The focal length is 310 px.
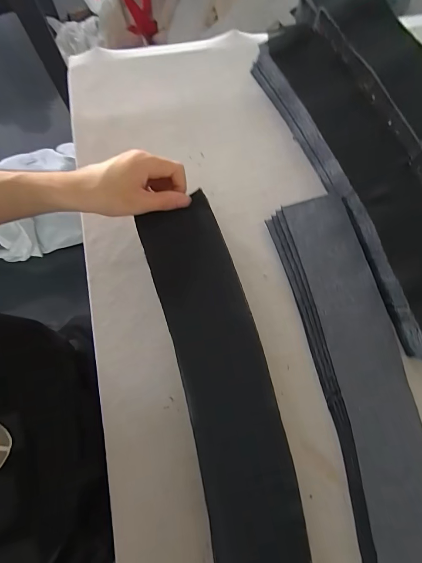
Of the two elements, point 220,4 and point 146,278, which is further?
point 220,4

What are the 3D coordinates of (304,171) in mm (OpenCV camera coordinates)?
(143, -161, 459)

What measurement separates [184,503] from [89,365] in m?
0.21

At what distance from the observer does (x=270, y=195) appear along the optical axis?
1.487 feet

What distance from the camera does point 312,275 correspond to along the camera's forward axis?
391mm

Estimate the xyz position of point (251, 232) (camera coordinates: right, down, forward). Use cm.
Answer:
(6.2, -6.7, 44.4)

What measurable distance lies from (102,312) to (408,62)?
1.766ft

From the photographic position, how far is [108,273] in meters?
0.45

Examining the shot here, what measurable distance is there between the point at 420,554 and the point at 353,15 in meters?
0.70

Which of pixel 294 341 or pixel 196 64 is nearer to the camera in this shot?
pixel 294 341

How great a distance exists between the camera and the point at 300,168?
462 millimetres

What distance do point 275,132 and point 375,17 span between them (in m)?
0.19

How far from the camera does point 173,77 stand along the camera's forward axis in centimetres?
53.2

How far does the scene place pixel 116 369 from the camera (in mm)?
403

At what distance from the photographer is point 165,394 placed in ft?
1.29

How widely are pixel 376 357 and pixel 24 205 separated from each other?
1.410 ft

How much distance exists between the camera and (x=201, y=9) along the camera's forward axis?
0.99 m

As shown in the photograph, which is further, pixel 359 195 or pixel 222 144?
pixel 222 144

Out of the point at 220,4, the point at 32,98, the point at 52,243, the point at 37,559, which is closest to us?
the point at 37,559

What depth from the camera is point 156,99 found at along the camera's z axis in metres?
0.52

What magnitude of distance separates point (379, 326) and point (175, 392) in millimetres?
271

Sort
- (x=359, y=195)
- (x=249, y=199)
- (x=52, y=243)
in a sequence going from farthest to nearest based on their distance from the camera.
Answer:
(x=52, y=243) → (x=249, y=199) → (x=359, y=195)

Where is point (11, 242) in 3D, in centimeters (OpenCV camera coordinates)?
(-70.6, -13.0, 123.3)
